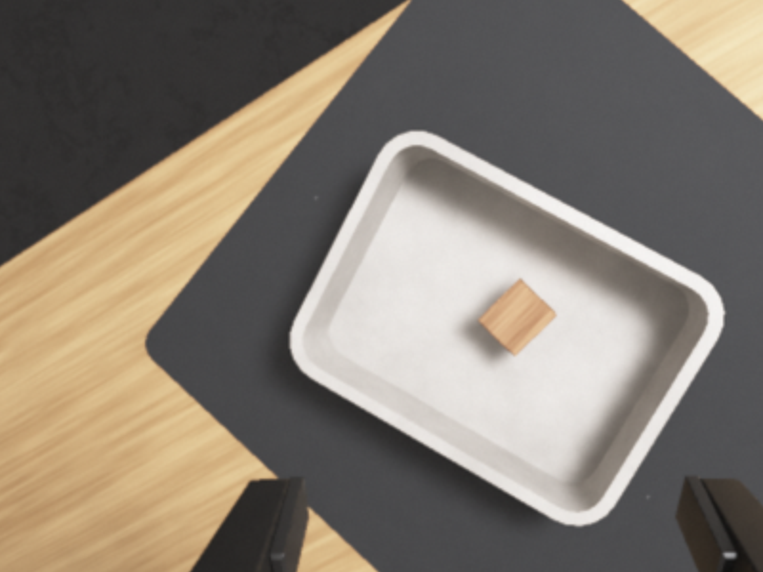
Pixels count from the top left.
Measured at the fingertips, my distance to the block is 296 mm.
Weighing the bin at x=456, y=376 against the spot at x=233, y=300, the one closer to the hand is the bin.
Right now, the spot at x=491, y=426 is 334 mm from the gripper tips.
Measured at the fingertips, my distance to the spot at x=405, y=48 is 384 mm.
